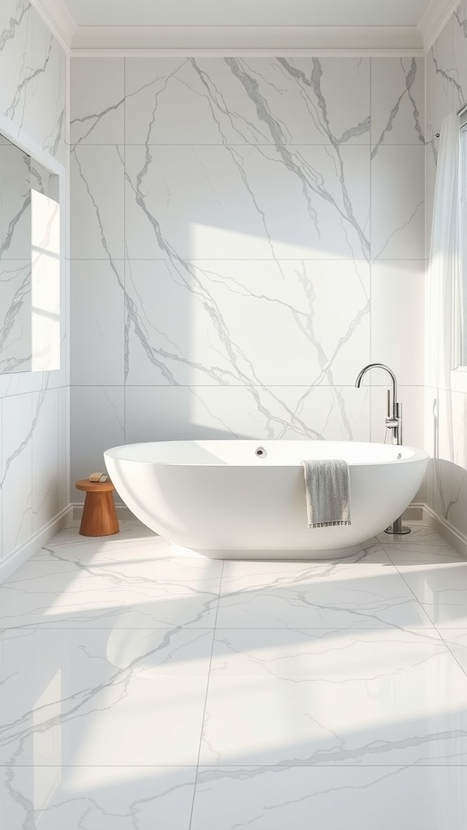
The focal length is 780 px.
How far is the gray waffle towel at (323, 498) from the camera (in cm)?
341.0
